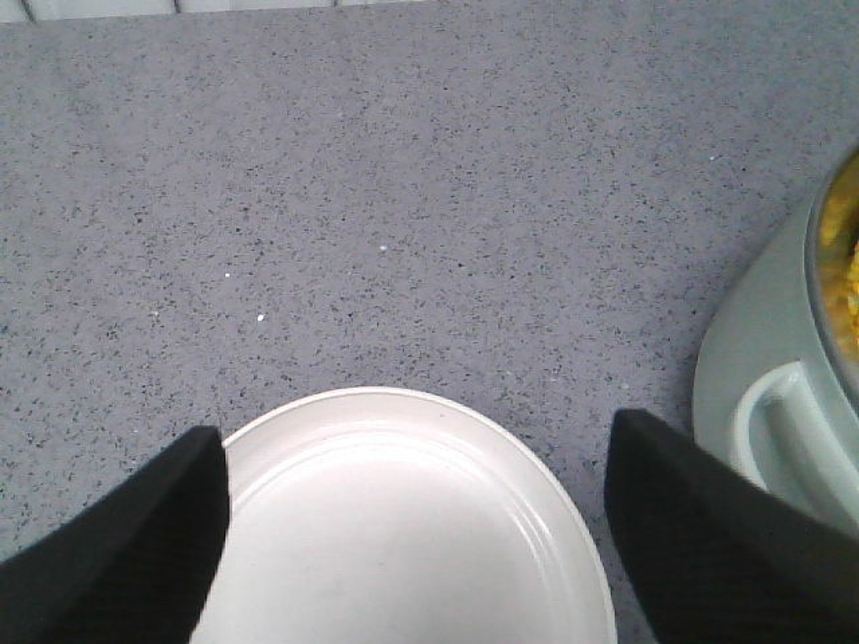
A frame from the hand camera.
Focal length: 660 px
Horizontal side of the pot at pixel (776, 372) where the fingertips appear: left
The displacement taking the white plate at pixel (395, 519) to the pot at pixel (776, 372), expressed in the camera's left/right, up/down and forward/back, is 127mm right, 79mm up and 88mm back.
